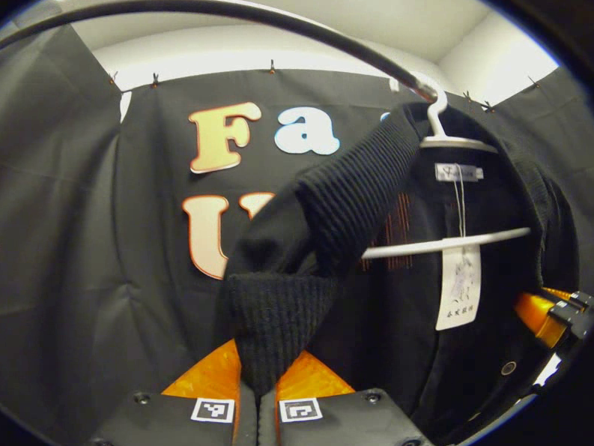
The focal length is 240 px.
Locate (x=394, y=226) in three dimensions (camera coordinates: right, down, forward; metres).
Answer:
(0.076, 0.003, 0.177)

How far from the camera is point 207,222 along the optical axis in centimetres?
76.9

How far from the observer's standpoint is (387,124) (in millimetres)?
144

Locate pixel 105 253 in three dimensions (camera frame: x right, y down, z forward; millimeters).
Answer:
(-659, 125, 633)

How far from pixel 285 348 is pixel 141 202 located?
0.887 m

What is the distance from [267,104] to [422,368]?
1.003 m

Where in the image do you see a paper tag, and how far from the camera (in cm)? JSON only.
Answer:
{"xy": [459, 288], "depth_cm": 17.1}

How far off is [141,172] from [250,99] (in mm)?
554

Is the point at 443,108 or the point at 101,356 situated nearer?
the point at 443,108

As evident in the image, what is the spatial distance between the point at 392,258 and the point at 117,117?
3.892 feet

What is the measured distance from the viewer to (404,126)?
0.503 feet

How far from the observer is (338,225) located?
0.116 m

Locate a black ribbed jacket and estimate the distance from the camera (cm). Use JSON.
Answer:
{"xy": [349, 206], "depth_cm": 11.7}

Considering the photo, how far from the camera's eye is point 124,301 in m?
0.666

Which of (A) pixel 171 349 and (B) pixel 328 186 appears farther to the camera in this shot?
(A) pixel 171 349

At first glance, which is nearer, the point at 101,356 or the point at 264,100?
the point at 101,356

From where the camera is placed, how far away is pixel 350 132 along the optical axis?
2.821 ft

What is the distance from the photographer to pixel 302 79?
89.5 centimetres

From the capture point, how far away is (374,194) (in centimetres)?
12.3

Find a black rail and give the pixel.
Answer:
[229, 10]
